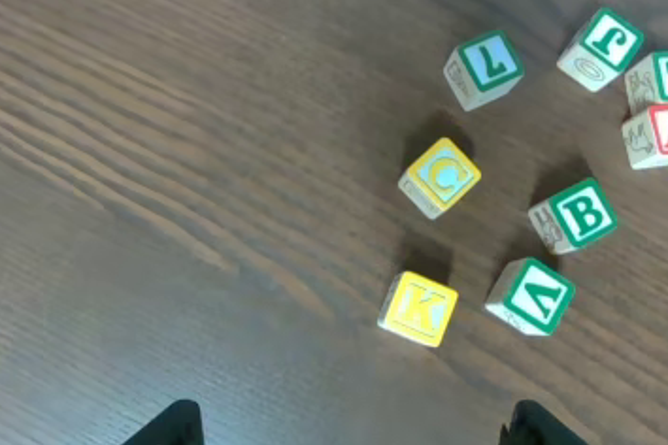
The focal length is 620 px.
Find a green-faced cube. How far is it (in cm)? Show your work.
Position in the image: (485, 70)
Opposite edges: (450, 86), (516, 53)
Span in pixels = √((516 - 450)² + (86 - 53)²) = 74 px
Actual span ≈ 4.0 cm
Distance = focal length · actual span / span in pixels = 620 · 4.0 / 74 = 33.5 cm
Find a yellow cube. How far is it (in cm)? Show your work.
Position in the image: (417, 306)
Opposite edges: (387, 296), (448, 321)
Span in pixels = √((448 - 387)² + (321 - 296)²) = 66 px
Actual span ≈ 3.3 cm
Distance = focal length · actual span / span in pixels = 620 · 3.3 / 66 = 31.0 cm
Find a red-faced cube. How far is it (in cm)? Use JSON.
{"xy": [661, 132], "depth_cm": 33.6}
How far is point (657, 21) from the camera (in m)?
0.382
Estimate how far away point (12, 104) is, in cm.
33.7
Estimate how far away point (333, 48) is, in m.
0.360
